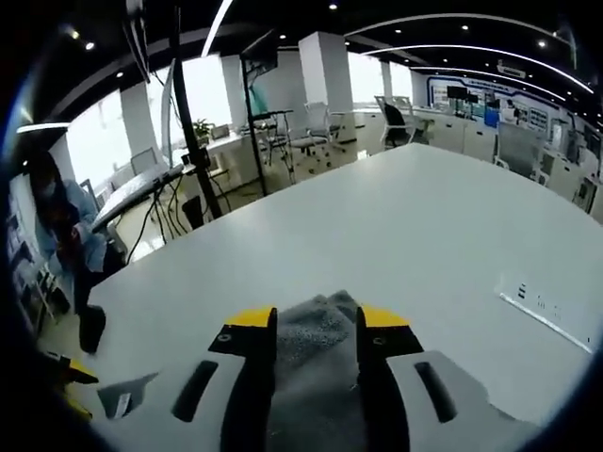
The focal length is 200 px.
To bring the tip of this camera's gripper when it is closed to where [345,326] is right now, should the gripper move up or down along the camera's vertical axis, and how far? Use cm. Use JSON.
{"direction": "down", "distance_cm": 4.5}

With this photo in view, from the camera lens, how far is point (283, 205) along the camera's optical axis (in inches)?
15.29

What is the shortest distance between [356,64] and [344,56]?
133.9 centimetres

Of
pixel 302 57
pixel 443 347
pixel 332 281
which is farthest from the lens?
pixel 302 57

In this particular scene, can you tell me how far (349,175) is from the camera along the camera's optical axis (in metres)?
0.477

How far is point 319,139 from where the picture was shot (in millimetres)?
2679

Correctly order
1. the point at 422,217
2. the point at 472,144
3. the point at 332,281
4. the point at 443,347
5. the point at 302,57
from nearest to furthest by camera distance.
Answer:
1. the point at 443,347
2. the point at 332,281
3. the point at 422,217
4. the point at 472,144
5. the point at 302,57

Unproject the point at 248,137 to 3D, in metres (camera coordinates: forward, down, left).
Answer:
(1.730, -0.787, 0.606)

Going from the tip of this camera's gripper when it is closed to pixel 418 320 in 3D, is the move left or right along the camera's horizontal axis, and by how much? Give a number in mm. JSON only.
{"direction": "right", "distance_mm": 93}

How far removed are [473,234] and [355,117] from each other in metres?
3.935

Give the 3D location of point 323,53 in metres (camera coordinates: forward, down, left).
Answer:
(2.902, -3.293, -0.238)

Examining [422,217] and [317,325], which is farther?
[422,217]

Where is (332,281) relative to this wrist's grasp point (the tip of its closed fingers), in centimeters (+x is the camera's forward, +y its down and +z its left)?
(9.2, 1.5, -1.2)

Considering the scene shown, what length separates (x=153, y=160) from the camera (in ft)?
7.484

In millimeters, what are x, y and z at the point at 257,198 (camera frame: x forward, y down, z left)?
(2283, -257, 634)

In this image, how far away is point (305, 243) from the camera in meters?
0.284

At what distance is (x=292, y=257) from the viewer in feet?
0.862

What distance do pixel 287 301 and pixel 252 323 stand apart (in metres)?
0.123

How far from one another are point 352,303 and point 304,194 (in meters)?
0.276

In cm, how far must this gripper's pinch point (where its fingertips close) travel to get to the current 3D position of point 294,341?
7.2

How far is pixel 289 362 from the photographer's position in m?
0.142

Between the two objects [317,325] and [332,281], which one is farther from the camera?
[332,281]

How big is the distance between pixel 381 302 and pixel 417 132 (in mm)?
2703

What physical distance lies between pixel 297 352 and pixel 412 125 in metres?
2.461

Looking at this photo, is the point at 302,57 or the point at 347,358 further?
the point at 302,57

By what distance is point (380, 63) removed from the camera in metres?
4.460

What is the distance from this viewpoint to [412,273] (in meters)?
0.207
